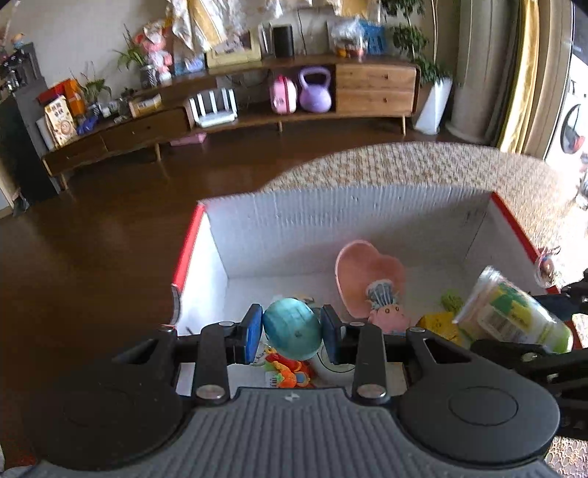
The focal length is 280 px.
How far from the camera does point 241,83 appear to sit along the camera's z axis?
1522mm

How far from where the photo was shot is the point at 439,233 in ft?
0.816

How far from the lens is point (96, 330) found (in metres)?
0.820

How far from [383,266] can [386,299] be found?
3.3 centimetres

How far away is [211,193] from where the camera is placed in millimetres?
1283

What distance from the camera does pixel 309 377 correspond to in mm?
204

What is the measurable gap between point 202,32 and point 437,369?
1718 millimetres

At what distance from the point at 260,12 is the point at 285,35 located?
21.3 cm

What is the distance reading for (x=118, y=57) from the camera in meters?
1.199

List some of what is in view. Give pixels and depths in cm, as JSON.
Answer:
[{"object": "teal ball", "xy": [292, 329], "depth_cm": 13.5}, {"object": "wooden sideboard", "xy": [371, 90], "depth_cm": 132.8}, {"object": "purple kettlebell", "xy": [315, 90], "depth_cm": 133.5}, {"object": "pink heart-shaped dish", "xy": [368, 276], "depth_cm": 24.9}, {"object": "white box", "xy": [331, 221], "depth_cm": 24.0}]

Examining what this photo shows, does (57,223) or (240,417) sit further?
(57,223)

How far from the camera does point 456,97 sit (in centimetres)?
142.0

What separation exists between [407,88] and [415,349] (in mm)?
1681

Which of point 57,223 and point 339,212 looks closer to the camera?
point 339,212

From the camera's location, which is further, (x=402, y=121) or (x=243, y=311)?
(x=402, y=121)

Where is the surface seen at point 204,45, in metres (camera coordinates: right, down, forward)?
(-0.492, -1.130, 1.202)

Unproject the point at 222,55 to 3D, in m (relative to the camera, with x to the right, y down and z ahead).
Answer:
(-0.414, -1.136, 1.336)

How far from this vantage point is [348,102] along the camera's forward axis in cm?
138.0
